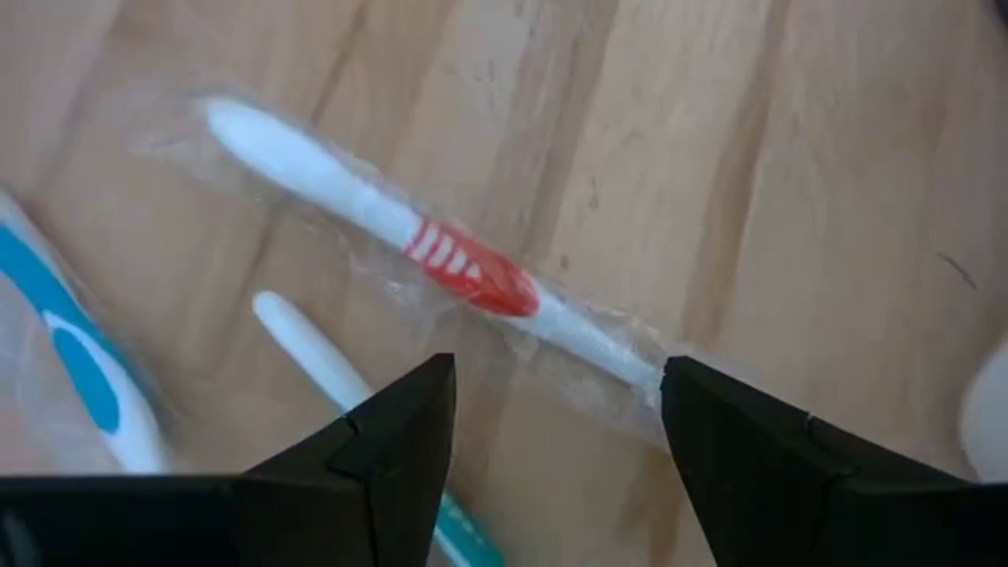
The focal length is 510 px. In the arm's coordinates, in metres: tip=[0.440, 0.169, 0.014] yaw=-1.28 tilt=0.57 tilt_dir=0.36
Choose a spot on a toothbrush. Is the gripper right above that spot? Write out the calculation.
Toothbrush: pixel (96, 364)
Spot straight below the gripper: (554, 372)
Offset right in the picture ≈ -0.100 m
Offset up in the picture ≈ 0.002 m
Picture right, in the arm's axes = (cos(yaw), sin(yaw)) = (cos(-1.28), sin(-1.28)) = (0.287, -0.958)
Picture up, in the arm's axes = (-sin(yaw), cos(yaw)) = (0.958, 0.287)
Move = offset right · picture right + offset up · picture up = -0.100 · (0.287, -0.958) + 0.002 · (0.958, 0.287) = (-0.027, 0.096) m
Target = tip + move = (0.440, 0.169) + (-0.027, 0.096) = (0.413, 0.265) m
Length of the move = √((-0.027)² + 0.096²) = 0.100 m
Lined up (within 0.02 m)? 0.100 ≥ 0.02, so no
